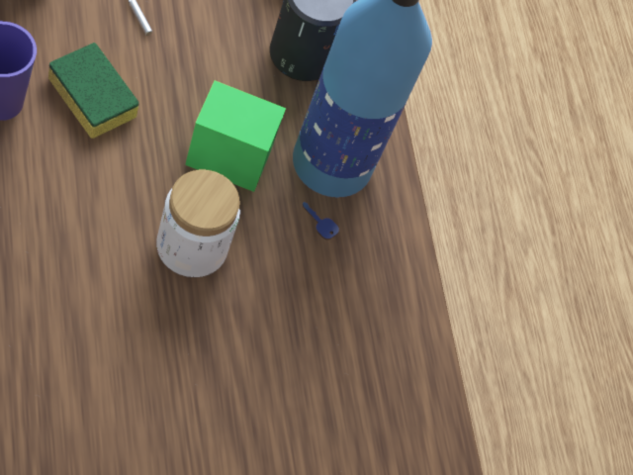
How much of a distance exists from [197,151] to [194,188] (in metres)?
0.108

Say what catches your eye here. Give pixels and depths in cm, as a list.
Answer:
- block [234, 135]: 143.5 cm
- jar [198, 223]: 135.9 cm

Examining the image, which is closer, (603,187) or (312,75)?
(312,75)

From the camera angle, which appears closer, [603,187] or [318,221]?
[318,221]

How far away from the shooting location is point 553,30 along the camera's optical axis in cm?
266.6

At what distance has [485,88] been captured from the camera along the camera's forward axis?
8.433ft

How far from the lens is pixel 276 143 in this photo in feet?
5.049

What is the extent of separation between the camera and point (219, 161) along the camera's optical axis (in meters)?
1.478

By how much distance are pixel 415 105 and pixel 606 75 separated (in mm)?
382

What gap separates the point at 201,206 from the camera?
4.489 ft

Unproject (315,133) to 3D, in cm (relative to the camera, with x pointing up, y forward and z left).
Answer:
(10.5, 145.1, 0.1)

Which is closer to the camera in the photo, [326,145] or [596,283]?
[326,145]

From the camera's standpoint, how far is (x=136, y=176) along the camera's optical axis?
148.5 centimetres

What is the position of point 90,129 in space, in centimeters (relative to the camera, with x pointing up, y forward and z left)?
(11.1, 148.2, 23.2)

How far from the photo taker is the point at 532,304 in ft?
7.818

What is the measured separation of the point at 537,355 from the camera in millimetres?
2340

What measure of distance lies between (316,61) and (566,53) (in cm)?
119.8

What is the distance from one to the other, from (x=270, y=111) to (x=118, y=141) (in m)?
0.168
